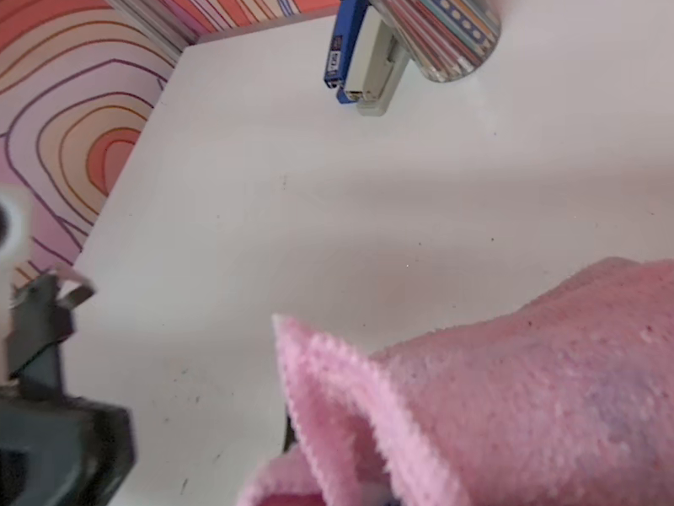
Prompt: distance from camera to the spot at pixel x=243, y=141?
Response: Around 0.663m.

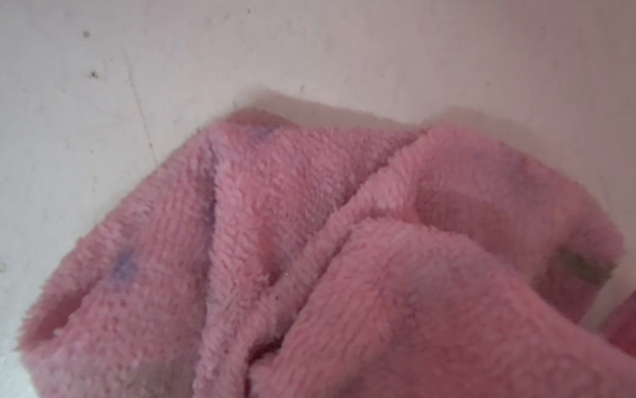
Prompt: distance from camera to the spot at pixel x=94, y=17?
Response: Around 0.105m.

